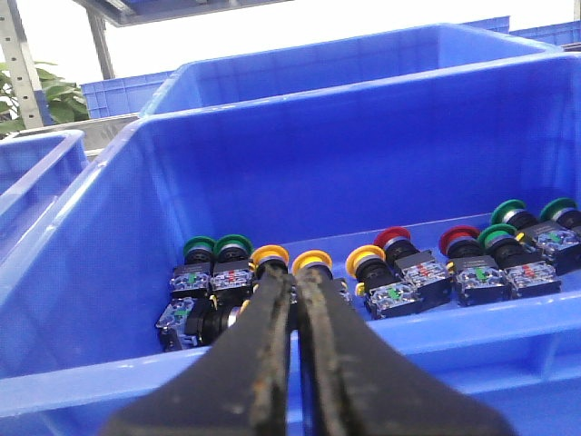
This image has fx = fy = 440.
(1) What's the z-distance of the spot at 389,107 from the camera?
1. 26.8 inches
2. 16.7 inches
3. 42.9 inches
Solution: 2. 16.7 inches
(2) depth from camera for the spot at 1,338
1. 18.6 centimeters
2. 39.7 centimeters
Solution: 1. 18.6 centimeters
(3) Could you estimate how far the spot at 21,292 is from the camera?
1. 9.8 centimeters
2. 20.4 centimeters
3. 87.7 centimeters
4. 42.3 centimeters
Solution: 2. 20.4 centimeters
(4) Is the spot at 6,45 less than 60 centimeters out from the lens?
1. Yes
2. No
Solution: 2. No
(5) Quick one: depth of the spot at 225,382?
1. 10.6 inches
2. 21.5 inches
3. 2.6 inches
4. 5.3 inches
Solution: 3. 2.6 inches
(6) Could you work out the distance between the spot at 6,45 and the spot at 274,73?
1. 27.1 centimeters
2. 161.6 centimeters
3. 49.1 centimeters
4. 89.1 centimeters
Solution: 4. 89.1 centimeters
